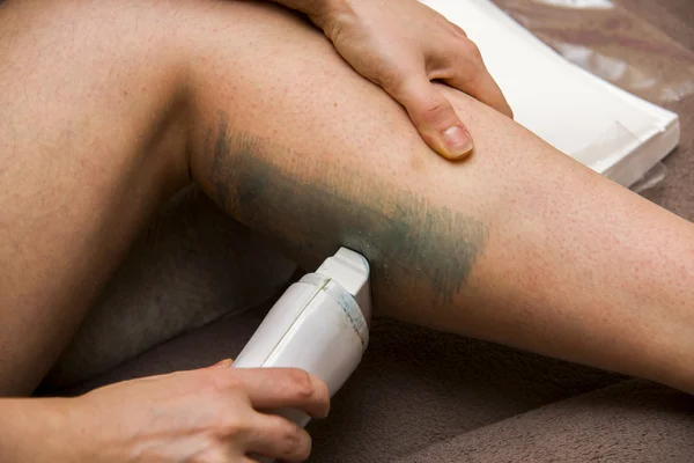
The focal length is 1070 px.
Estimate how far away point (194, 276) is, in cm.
81.4
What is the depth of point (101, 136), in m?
0.669
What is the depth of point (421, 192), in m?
0.659
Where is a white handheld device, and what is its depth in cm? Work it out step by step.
Pixel: (317, 324)
Opposite edges: (278, 412), (366, 259)
Size in pixels = sqrt((366 - 278)^2 + (412 - 259)^2) = 177 px
Real size ≈ 10.5 cm
Distance from the camera = focal length * real size / size in pixels = 1070 * 10.5 / 177 = 63.5 cm
